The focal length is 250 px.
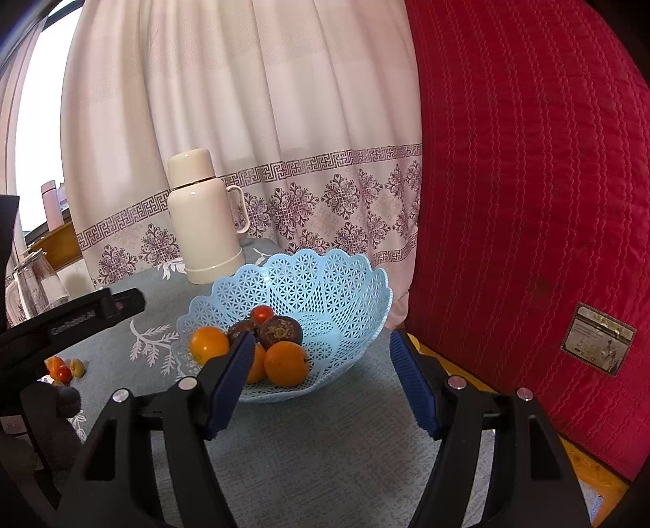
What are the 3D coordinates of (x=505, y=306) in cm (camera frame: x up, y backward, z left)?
(-13.8, -71.0, -64.8)

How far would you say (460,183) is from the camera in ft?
2.65

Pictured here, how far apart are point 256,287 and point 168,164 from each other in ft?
0.98

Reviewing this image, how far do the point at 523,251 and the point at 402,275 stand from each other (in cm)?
52.8

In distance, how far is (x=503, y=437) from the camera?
4.8 centimetres

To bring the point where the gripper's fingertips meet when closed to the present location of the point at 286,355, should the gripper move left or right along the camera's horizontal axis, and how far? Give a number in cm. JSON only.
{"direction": "left", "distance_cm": 3.0}

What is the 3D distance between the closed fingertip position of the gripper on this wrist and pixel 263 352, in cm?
10.1

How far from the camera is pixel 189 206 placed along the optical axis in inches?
15.07

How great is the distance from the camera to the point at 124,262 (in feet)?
1.80

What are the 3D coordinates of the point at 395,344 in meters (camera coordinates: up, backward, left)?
(-0.035, -0.107, -0.033)

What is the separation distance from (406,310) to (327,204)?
658 mm

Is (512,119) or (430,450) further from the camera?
(512,119)

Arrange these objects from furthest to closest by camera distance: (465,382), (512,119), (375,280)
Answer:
1. (512,119)
2. (375,280)
3. (465,382)

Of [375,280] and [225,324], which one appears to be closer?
[375,280]

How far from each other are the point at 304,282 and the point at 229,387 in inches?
9.28

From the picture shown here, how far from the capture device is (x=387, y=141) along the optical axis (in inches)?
32.14

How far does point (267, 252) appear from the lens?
1.685 ft

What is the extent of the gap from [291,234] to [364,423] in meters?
0.59

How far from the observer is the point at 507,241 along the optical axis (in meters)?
0.67

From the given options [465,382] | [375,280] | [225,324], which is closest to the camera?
[465,382]

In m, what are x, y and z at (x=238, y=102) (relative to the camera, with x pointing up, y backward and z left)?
(0.467, -0.566, 0.239)

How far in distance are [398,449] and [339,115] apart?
822 mm

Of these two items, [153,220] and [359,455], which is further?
[153,220]

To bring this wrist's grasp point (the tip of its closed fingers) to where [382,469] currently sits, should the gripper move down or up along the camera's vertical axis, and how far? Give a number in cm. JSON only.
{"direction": "down", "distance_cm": 8.5}

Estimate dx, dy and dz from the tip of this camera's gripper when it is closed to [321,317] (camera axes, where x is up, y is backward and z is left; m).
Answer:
(-0.020, -0.152, 0.002)

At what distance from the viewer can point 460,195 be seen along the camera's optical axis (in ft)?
2.70

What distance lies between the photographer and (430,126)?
2.857ft
